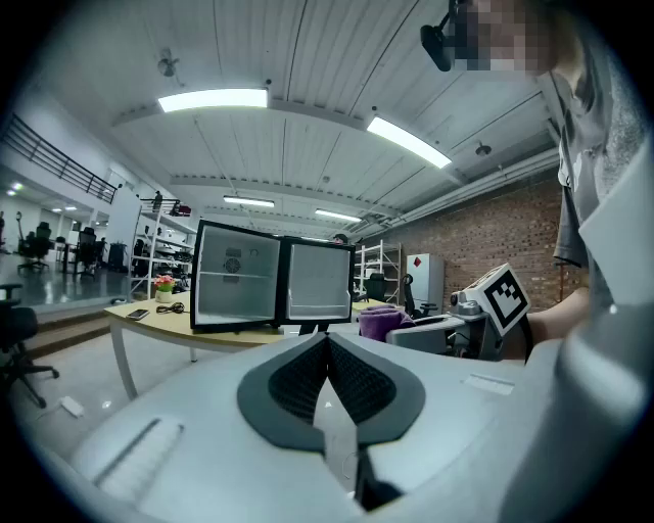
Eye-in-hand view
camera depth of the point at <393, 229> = 411 centimetres
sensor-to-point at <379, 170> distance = 233 centimetres
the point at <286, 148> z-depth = 199 centimetres
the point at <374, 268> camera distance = 405 centimetres
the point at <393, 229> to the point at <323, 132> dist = 323 centimetres
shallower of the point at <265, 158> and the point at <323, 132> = the point at <323, 132>
